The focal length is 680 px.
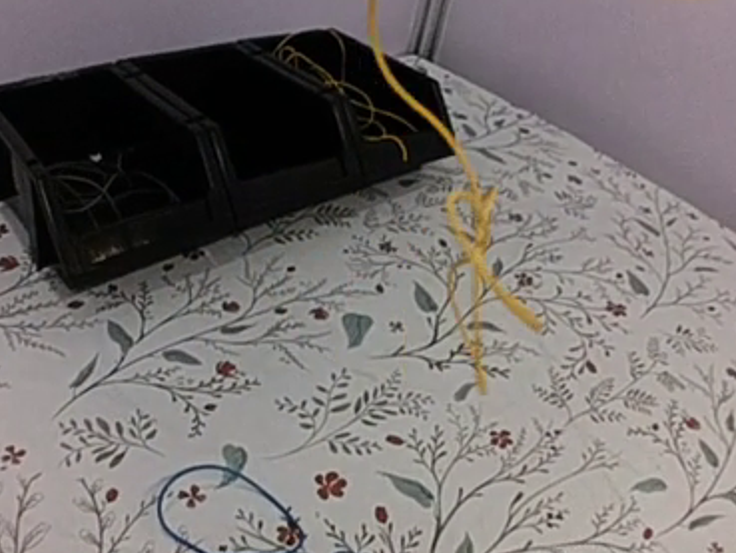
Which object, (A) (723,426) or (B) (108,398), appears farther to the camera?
(A) (723,426)

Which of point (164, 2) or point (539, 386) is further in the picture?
point (164, 2)

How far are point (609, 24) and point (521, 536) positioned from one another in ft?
2.042

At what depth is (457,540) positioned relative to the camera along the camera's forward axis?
31.5cm

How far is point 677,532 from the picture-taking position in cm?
33.6

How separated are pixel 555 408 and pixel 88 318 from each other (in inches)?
11.31

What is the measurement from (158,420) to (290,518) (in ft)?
0.287

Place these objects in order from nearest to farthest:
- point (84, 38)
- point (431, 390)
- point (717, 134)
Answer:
point (431, 390) → point (84, 38) → point (717, 134)

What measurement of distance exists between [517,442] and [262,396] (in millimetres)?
145

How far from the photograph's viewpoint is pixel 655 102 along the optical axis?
722 mm

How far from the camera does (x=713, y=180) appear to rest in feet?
2.300

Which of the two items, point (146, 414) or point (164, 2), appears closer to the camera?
point (146, 414)

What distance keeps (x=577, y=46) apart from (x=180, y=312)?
0.599 m

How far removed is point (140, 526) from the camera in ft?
0.942

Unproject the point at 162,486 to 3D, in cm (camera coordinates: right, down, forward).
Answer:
(-9.8, 10.1, 30.6)

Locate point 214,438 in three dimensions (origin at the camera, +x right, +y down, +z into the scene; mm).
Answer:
(-79, 83, 337)

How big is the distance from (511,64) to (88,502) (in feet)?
2.443

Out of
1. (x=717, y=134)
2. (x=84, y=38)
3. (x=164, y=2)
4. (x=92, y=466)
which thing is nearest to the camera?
(x=92, y=466)

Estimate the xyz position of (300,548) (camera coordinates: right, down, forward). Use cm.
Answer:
(-3.1, 12.5, 29.6)

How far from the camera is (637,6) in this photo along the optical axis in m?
0.695

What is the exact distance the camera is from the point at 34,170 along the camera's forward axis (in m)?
0.358

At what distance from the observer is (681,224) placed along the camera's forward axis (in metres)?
0.636

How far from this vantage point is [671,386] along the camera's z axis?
43.6 cm
